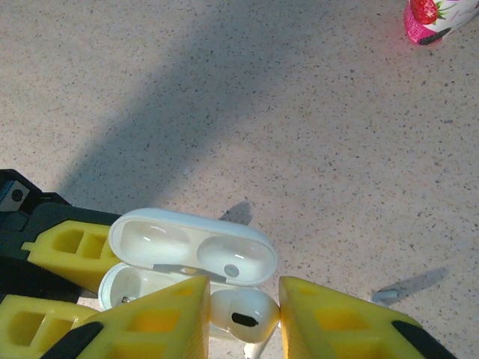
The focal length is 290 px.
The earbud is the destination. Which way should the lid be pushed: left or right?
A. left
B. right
B

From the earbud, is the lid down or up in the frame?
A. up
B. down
A

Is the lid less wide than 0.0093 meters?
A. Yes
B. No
B

